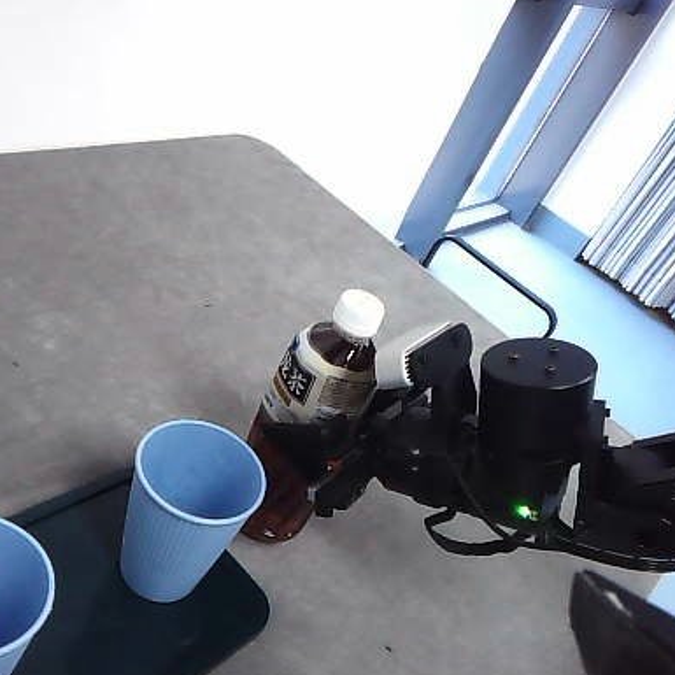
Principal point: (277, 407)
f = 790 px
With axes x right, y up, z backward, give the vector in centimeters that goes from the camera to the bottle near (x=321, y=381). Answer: (2.9, 1.8, -53.1)
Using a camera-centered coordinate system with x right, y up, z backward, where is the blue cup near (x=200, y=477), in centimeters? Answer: (-5.4, -4.8, -55.0)
